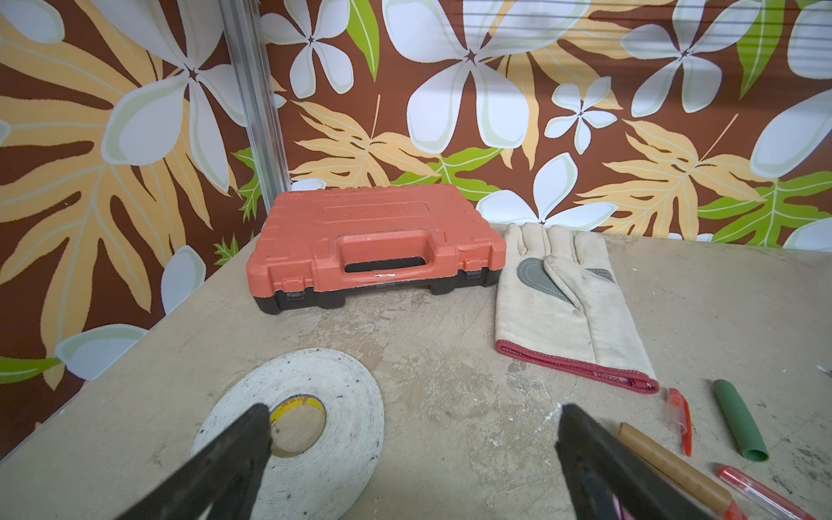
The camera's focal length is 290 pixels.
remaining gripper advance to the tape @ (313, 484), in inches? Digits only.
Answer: 1.4
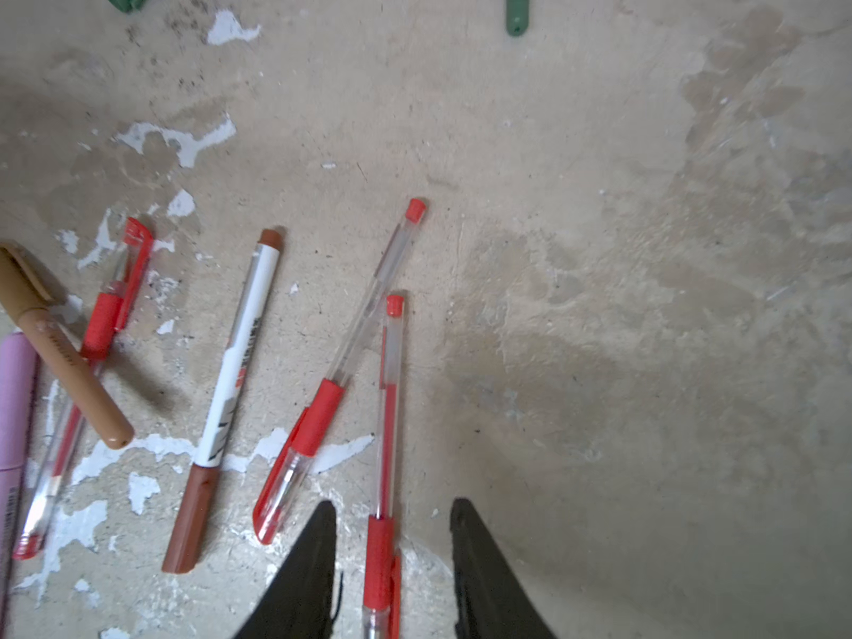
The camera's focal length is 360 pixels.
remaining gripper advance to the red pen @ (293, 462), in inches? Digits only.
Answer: 1.7
